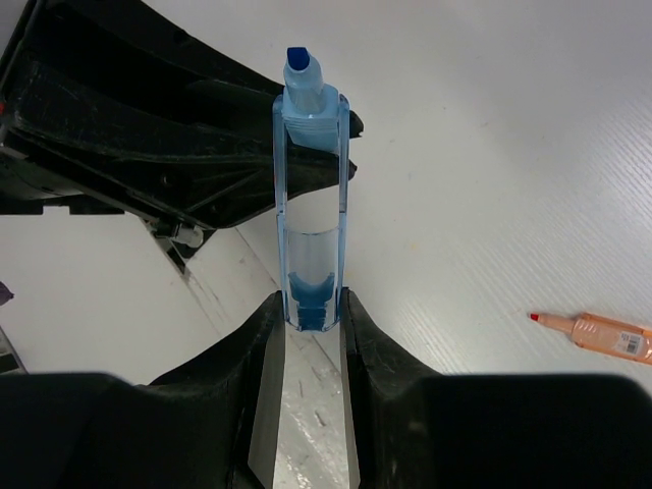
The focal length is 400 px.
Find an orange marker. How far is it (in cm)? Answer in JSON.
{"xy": [596, 333], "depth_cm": 30.4}
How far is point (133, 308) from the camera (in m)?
0.540
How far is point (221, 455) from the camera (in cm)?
6.2
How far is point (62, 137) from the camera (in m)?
0.133
